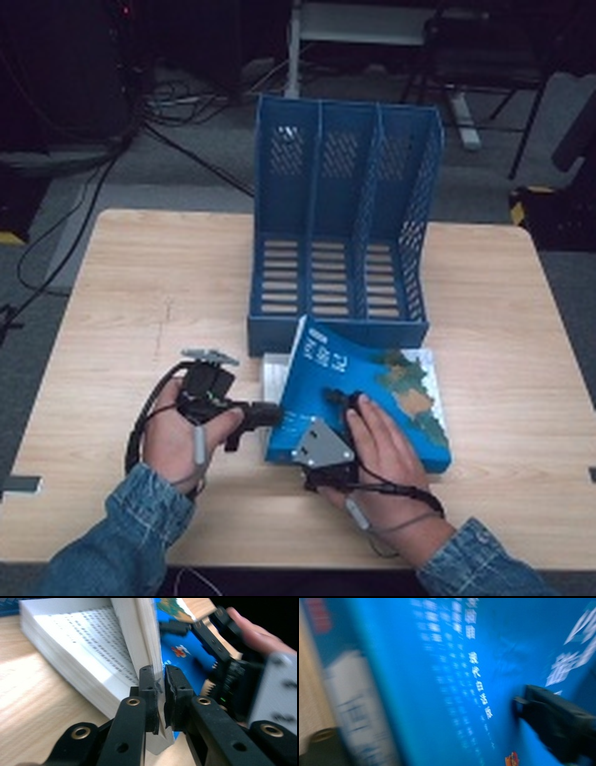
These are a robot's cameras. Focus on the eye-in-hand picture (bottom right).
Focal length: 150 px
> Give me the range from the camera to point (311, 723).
The camera is 7.1 centimetres from point (311, 723).
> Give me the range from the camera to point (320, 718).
The camera is 7.4 centimetres from point (320, 718).
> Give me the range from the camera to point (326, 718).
The camera is 7.5 centimetres from point (326, 718).
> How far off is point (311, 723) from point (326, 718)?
~0.5 centimetres
